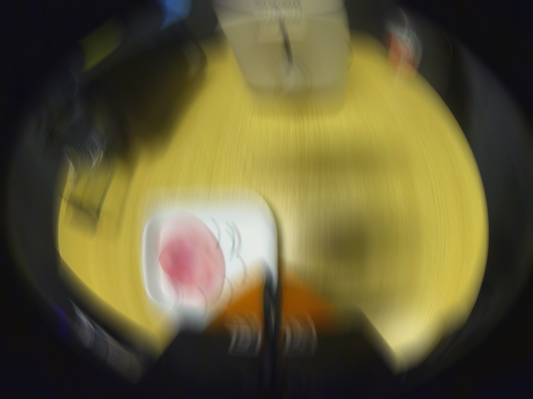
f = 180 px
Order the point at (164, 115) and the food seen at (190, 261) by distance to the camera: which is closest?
The food seen at (190, 261), it seems.

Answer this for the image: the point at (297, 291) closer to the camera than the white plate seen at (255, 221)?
yes

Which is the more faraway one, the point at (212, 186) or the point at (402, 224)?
The farther one is the point at (212, 186).

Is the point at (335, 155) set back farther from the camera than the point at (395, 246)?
yes

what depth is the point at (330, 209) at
The camera is 0.150 m from the point at (330, 209).

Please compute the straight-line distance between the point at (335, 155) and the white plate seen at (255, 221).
Best guess: 0.106 m.

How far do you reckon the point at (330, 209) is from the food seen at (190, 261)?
Around 0.146 m.

